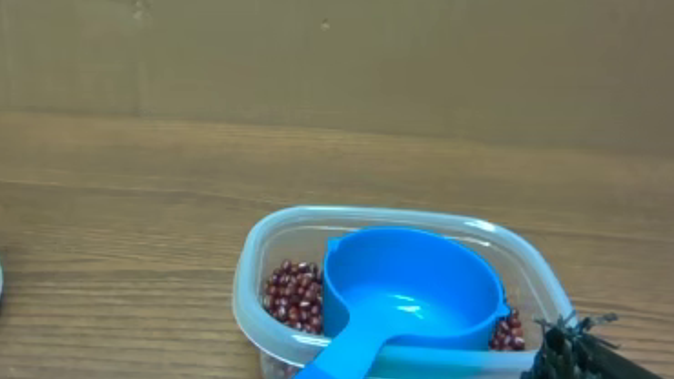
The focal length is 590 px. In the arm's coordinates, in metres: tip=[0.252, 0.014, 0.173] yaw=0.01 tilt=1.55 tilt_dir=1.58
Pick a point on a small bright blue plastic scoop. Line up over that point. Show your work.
Small bright blue plastic scoop: at (410, 286)
Where the gripper would land: below the image
Offset right in the image: about 0.095 m
Offset up in the image: about 0.191 m
Image right, in the arm's axes = (cos(yaw), sin(yaw)) = (cos(0.01), sin(0.01)) = (1.000, 0.010)
Image up, in the arm's axes = (-sin(yaw), cos(yaw)) = (-0.010, 1.000)
Move = offset right * image right + offset up * image up = 0.095 * (1.000, 0.010) + 0.191 * (-0.010, 1.000) = (0.093, 0.192) m
Target = tip + move = (0.252, 0.014) + (0.093, 0.192) = (0.345, 0.206) m
Distance to move = sqrt(0.093^2 + 0.192^2) = 0.213 m
Lined up to begin with (within 0.02 m)? 0.213 >= 0.02, so no
